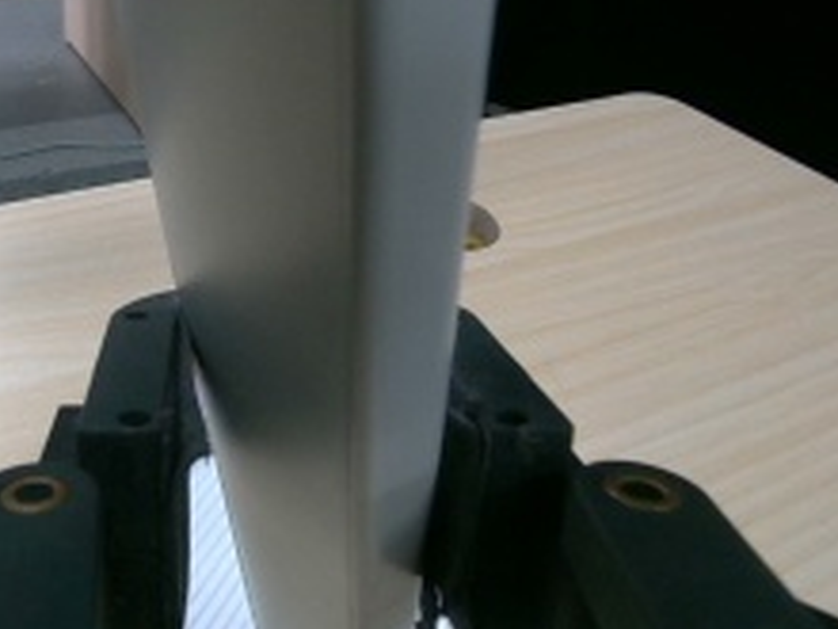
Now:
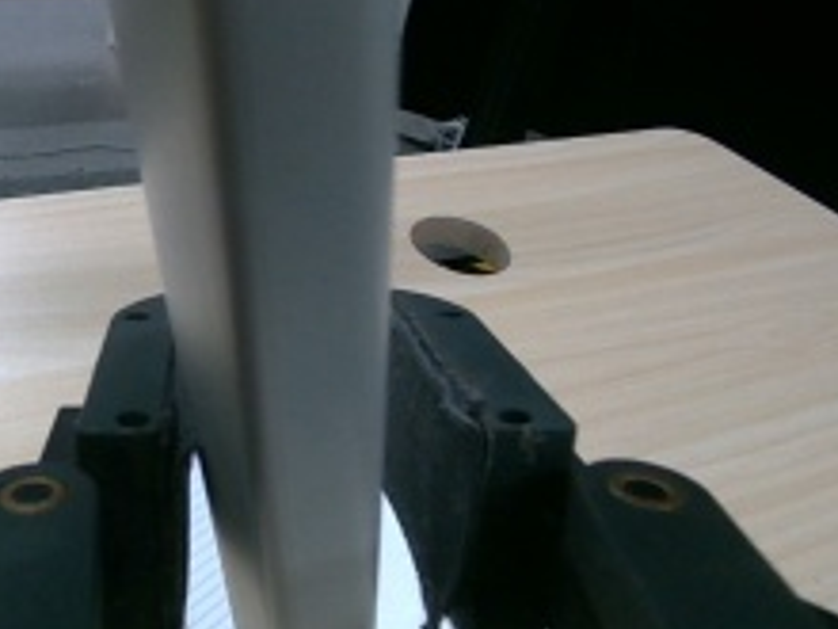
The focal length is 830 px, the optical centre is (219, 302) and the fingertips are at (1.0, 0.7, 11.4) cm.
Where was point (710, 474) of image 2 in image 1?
[708, 430]
